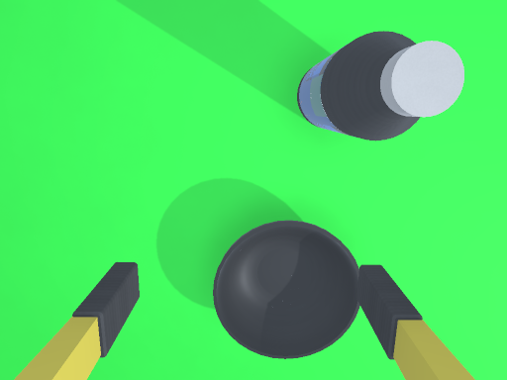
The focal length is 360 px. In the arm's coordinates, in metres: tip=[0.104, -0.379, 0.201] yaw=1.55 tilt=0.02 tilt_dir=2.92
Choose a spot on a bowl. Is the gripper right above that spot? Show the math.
Bowl: at (286, 289)
Spot straight below the gripper: (248, 164)
Offset right in the image ≈ 0.041 m
Offset up in the image ≈ -0.126 m
Image right, in the arm's axes = (cos(yaw), sin(yaw)) = (cos(1.55), sin(1.55)) = (0.021, 1.000)
Image up, in the arm's axes = (-sin(yaw), cos(yaw)) = (-1.000, 0.021)
Move = offset right × image right + offset up × image up = 0.041 × (0.021, 1.000) + (-0.126) × (-1.000, 0.021) = (0.127, 0.038) m
New position = tip + move = (0.104, -0.379) + (0.127, 0.038) = (0.231, -0.341) m
Length of the move = √(0.127² + 0.038²) = 0.133 m
Lined up (within 0.02 m)? 0.133 ≥ 0.02, so no
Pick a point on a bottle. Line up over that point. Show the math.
Bottle: at (361, 85)
Spot straight below the gripper: (248, 164)
Offset right in the image ≈ 0.055 m
Offset up in the image ≈ 0.063 m
Image right, in the arm's axes = (cos(yaw), sin(yaw)) = (cos(1.55), sin(1.55)) = (0.021, 1.000)
Image up, in the arm's axes = (-sin(yaw), cos(yaw)) = (-1.000, 0.021)
Move = offset right × image right + offset up × image up = 0.055 × (0.021, 1.000) + 0.063 × (-1.000, 0.021) = (-0.062, 0.056) m
New position = tip + move = (0.104, -0.379) + (-0.062, 0.056) = (0.042, -0.323) m
Length of the move = √((-0.062)² + 0.056²) = 0.084 m
Lined up already (within 0.02 m)? 0.084 ≥ 0.02, so no
